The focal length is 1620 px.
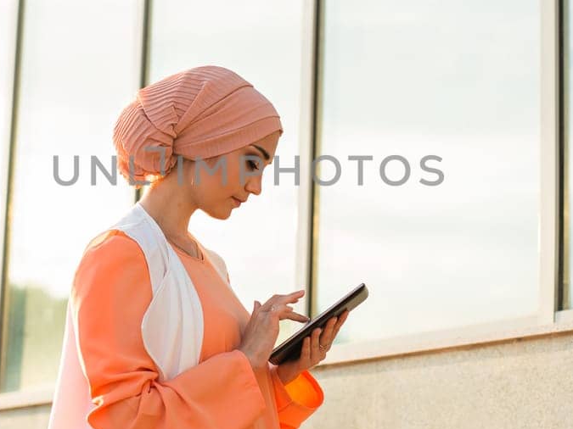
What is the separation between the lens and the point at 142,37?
7414mm

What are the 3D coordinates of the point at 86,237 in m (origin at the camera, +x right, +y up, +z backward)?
(-0.95, -0.11, -7.68)

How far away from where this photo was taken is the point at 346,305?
3.29 m

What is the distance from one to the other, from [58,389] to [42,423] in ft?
13.9

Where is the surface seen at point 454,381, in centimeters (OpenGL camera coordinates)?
(52, -52, -506)

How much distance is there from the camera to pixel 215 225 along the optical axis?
674cm

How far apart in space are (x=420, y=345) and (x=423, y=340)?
0.06 metres

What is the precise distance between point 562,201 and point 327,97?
1.42m

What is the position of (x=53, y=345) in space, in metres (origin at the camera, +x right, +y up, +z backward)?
(-1.10, -0.62, -7.64)

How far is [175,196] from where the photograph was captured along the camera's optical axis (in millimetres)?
3386

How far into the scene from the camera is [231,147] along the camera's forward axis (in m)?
3.32

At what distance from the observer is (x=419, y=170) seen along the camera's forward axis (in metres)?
5.62

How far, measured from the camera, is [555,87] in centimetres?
497

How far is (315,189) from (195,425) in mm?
3047

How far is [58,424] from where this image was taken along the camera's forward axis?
3187 millimetres

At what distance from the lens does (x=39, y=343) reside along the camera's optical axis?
7775 mm

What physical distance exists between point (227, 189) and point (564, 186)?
1.87 m
